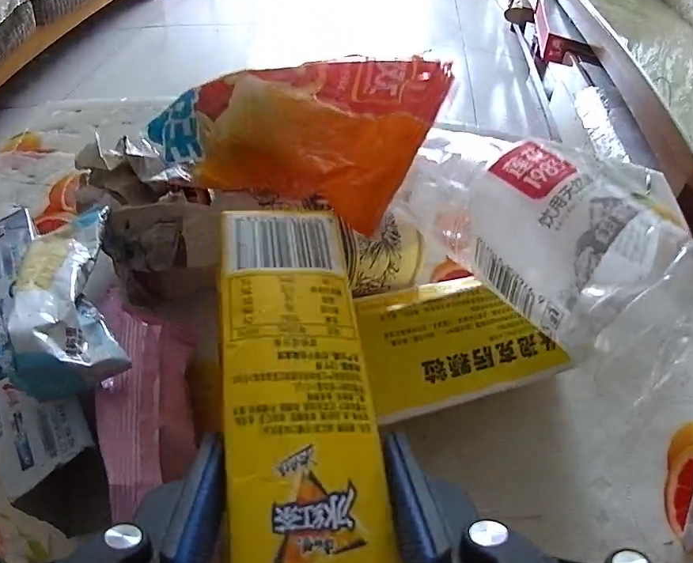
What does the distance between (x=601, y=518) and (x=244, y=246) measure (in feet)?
0.58

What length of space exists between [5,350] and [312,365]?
0.12 metres

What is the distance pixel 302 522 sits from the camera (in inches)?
3.57

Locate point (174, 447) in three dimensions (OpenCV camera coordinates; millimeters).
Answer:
(-51, 50, 134)

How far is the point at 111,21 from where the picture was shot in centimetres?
163.1

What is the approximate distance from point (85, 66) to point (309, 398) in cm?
168.7

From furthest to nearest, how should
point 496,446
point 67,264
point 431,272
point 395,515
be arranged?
point 431,272 → point 496,446 → point 67,264 → point 395,515

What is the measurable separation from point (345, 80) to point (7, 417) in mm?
166

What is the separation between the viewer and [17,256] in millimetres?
179

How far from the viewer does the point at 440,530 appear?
8.1cm

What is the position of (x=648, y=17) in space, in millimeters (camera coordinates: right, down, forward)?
(725, -636, 865)

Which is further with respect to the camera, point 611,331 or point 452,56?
point 452,56

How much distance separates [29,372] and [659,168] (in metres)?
0.78

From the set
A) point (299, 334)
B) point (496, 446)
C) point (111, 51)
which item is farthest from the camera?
point (111, 51)

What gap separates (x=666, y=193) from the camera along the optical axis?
0.31 metres

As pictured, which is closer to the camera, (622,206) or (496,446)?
(622,206)

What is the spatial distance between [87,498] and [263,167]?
0.443ft

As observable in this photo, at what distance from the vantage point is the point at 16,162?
0.30 m

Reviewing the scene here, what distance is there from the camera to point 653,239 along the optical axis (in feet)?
0.39

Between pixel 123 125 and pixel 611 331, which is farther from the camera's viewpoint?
pixel 123 125

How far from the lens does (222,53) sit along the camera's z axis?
1.38m

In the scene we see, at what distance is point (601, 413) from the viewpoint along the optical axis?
198 millimetres

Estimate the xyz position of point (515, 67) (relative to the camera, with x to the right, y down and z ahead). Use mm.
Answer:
(570, -718, 1448)
